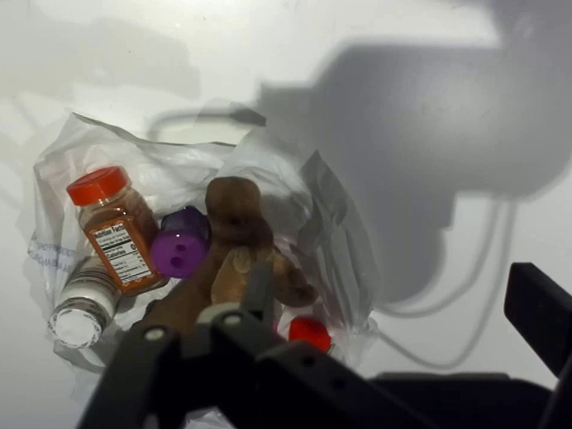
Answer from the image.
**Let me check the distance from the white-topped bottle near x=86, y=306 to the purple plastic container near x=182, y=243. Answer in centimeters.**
8.7 centimeters

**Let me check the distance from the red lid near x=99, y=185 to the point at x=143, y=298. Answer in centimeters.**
13.5 centimeters

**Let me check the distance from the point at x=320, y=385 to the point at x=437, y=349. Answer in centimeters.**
46.4 centimeters

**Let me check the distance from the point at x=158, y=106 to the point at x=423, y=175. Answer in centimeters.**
24.4 centimeters

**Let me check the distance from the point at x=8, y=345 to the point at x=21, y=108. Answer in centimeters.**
24.9 centimeters

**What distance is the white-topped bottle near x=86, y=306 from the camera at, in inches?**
13.7 inches

